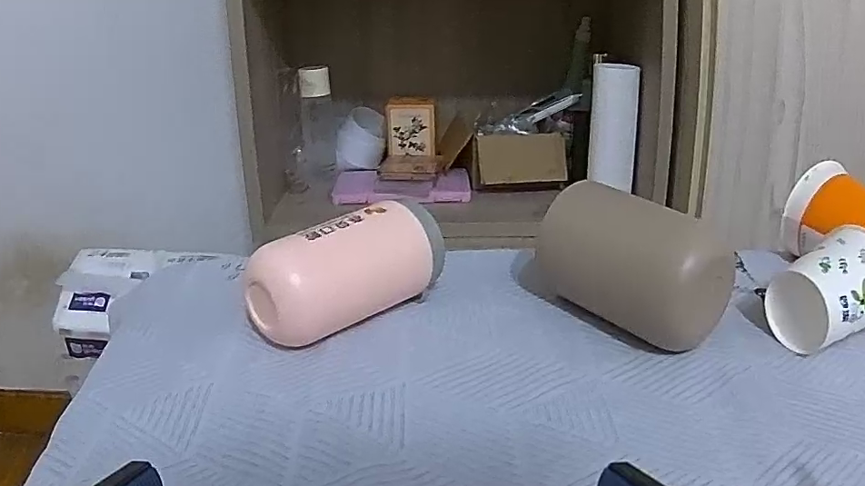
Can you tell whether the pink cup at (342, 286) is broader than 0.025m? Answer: Yes
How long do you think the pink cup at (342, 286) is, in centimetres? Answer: The estimate for the length of the pink cup at (342, 286) is 12.1cm.
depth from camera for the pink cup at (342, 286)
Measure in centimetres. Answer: In this image, the depth of the pink cup at (342, 286) is roughly 36.3cm.
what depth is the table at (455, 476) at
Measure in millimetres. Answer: The distance from the camera to the table at (455, 476) is 279mm.
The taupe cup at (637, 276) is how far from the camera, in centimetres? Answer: From the viewpoint of this photo, the taupe cup at (637, 276) is 34.0cm away.
